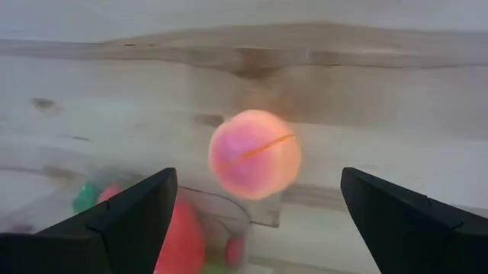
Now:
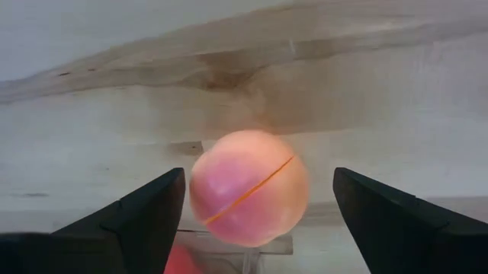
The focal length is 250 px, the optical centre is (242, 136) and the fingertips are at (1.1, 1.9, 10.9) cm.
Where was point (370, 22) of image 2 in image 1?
[371, 46]
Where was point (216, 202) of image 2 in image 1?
[230, 154]
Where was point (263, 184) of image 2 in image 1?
[265, 149]
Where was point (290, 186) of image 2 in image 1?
[283, 156]
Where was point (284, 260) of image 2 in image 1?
[269, 231]
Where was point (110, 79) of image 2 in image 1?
[164, 55]
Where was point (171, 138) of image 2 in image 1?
[200, 110]
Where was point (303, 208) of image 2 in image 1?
[293, 176]
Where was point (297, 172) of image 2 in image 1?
[291, 147]
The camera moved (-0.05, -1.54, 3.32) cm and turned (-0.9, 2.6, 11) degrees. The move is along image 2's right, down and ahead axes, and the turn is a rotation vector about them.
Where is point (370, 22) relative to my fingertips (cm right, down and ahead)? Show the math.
In image 1: (371, 46)
Lens distortion: small
Without the rotation = (371, 46) rotated by (0.9, -2.6, -11) degrees = (338, 22)
Parallax in x = 338 − 370 = -32 px
Pixels from centre = 338 − 242 = 96 px
Depth = (focal length × move right − pixels from centre × move ahead) / parallax = (250 × (-0.05) − 96 × 3.32) / (-32) = (-12.5 − 318.72) / (-32) = -331.22 / (-32) = 10.4 cm
Right of the camera = (x − centre x) × depth / focal length = (370 − 242) × 10.4 / 250 = 5.3 cm
Down from the camera = (y − centre y) × depth / focal length = (22 − 136) × 10.4 / 250 = -4.7 cm
From the fingertips = (right, down, depth) − fingertips = (5.3, -4.7, 10.4) − (1.1, 1.9, 10.9) = (4.2, -6.6, -0.5) cm
Would closing now pinch that exact spot? no
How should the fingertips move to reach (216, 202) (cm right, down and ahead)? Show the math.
In image 1: (230, 154)
Lens distortion: small
Without the rotation = (230, 154) rotated by (0.9, -2.6, -11) degrees = (222, 153)
Parallax in y = 153 − 202 = -49 px
Pixels from centre = 153 − 136 = 17 px
Depth = (focal length × move down − pixels from centre × move ahead) / parallax = (250 × (-1.54) − 17 × 3.32) / (-49) = (-385 − 56.44) / (-49) = -441.44 / (-49) = 9.0 cm
Right of the camera = (x − centre x) × depth / focal length = (216 − 242) × 9.0 / 250 = -0.9 cm
Down from the camera = (y − centre y) × depth / focal length = (202 − 136) × 9.0 / 250 = 2.4 cm
From the fingertips = (right, down, depth) − fingertips = (-0.9, 2.4, 9.0) − (1.1, 1.9, 10.9) = (-2.0, 0.5, -1.9) cm
Would closing now pinch that exact spot? yes
